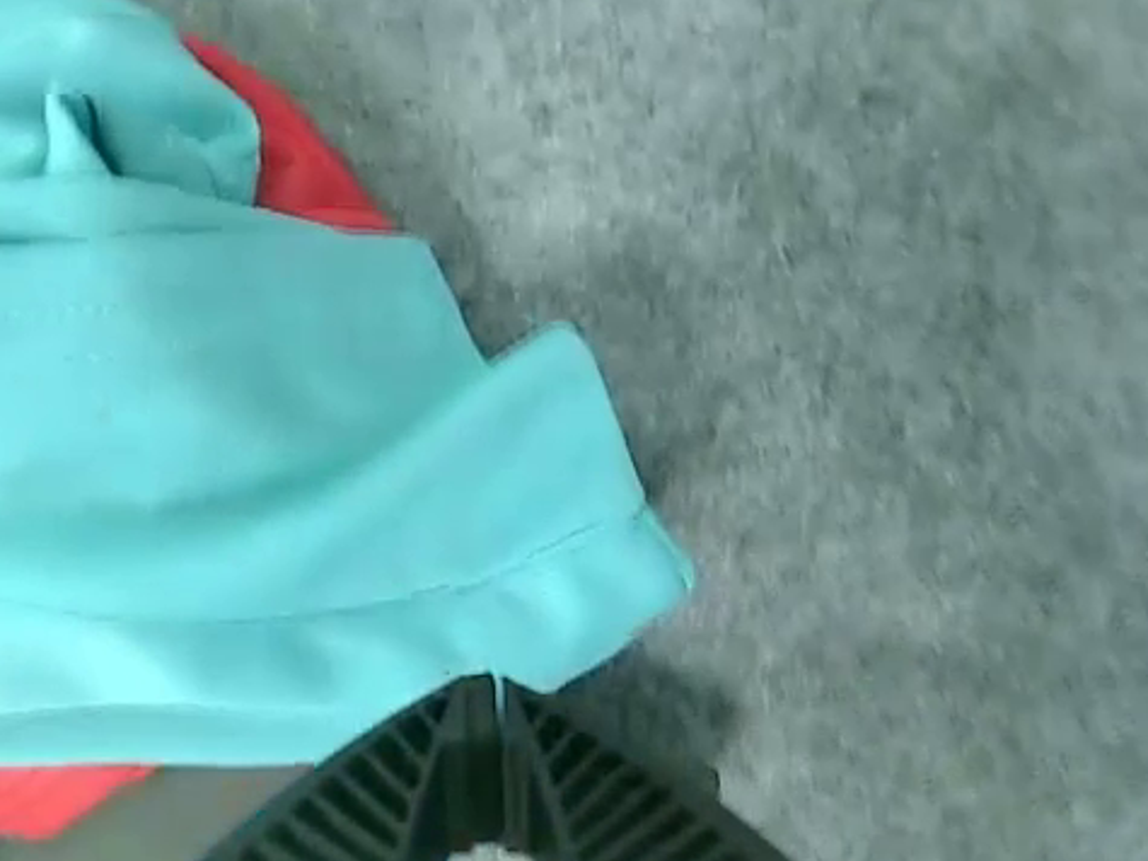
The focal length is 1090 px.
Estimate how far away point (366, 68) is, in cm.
23.7
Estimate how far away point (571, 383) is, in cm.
19.5
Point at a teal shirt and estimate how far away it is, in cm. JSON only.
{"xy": [155, 472], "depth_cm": 16.4}
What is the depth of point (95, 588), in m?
0.159
